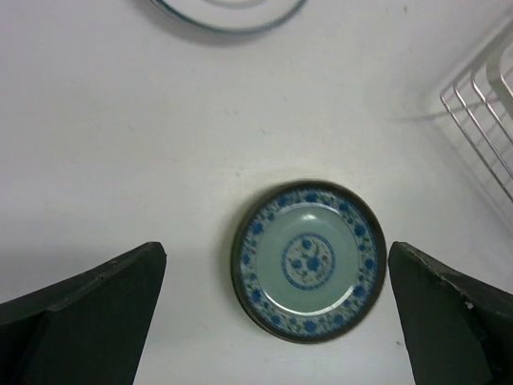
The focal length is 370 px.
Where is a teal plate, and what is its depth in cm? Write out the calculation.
Location: (308, 252)
Edges: (308, 181), (308, 342)
Apparent size = 342 - 181 = 161 px
Physical size ~ 14.6 cm
Depth = focal length * physical size / apparent size = 370 * 14.6 / 161 = 33.6 cm
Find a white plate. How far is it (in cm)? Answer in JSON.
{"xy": [220, 3], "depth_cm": 32.9}
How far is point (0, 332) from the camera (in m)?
0.067
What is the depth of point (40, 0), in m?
0.298
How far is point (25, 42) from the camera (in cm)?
29.4
